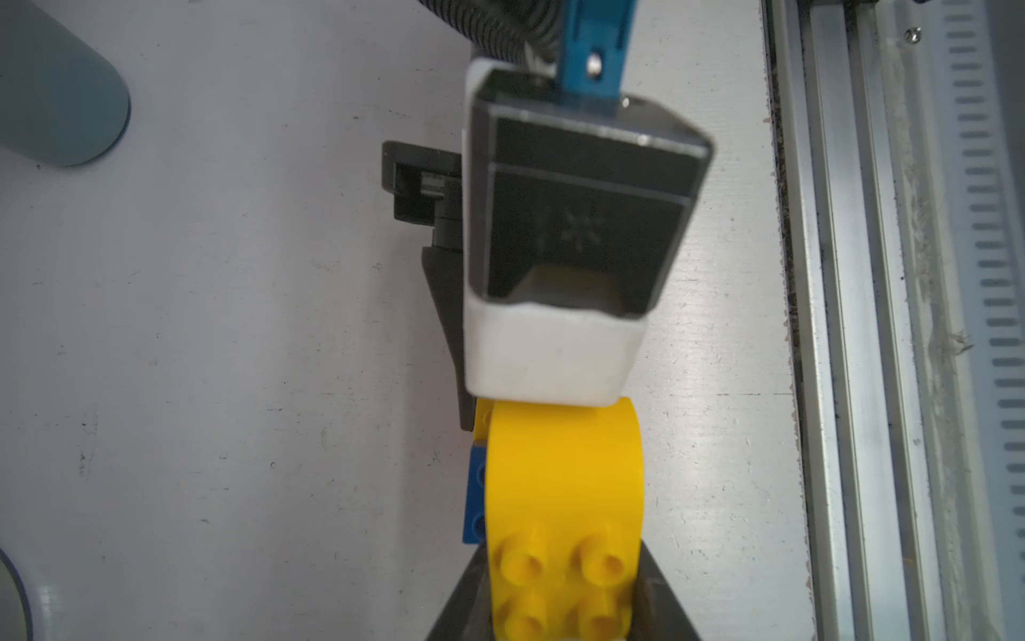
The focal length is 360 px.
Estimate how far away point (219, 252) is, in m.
0.219
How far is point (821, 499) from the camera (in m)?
0.200
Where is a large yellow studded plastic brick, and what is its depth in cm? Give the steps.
Location: (563, 487)
Opposite edges: (485, 519), (642, 519)
Size in the image = 642 - 485 = 157 px
Actual size: about 3.2 cm
Distance = focal length * actual size / size in the image = 360 * 3.2 / 157 = 7.3 cm
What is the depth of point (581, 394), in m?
0.069
